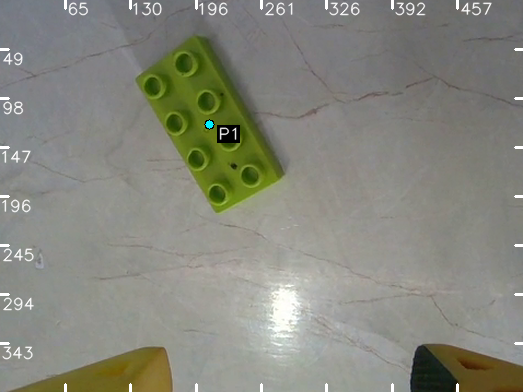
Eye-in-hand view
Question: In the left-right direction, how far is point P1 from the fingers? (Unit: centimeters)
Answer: Left 3.1 cm.

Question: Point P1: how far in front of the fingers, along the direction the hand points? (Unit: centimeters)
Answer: Approximately 9.6 cm.

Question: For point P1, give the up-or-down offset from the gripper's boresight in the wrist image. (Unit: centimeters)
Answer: Up 2.8 cm.

